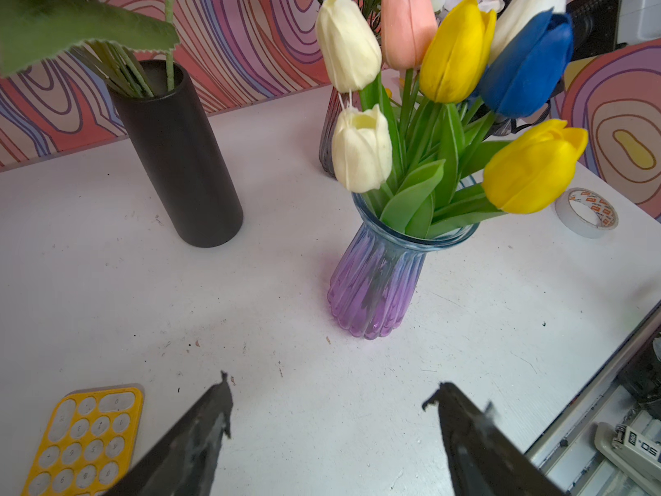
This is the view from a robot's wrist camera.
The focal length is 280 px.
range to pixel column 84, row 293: 36.5 cm
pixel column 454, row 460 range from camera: 8.5 cm
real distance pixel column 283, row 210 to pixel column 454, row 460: 41.2 cm
